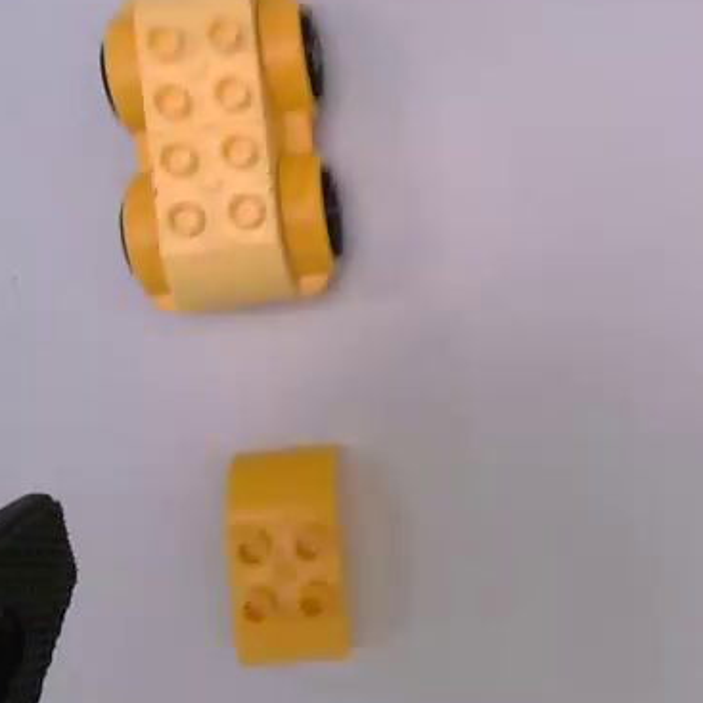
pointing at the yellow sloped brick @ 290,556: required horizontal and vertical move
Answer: 3.8 cm to the left; 9.3 cm down.
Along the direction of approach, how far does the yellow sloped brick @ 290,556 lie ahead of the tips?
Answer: 8.1 cm.
